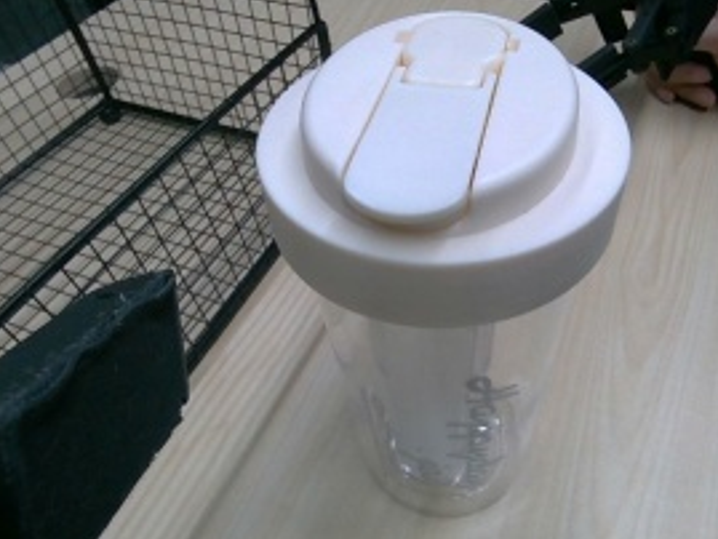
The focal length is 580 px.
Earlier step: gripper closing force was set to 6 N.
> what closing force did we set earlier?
The closing force was set to 6 N.
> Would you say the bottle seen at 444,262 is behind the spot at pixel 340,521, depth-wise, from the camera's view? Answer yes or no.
No
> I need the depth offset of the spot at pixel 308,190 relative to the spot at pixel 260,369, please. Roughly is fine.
-17cm
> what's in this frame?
A clear tumbler with a white flip lid stands next to a black wire mesh basket, with black equipment and part of a hand at the upper right.
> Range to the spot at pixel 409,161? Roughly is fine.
11cm
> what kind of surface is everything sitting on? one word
Table
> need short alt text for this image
White-lidded clear tumbler beside wire basket
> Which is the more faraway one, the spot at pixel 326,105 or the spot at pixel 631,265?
The spot at pixel 631,265
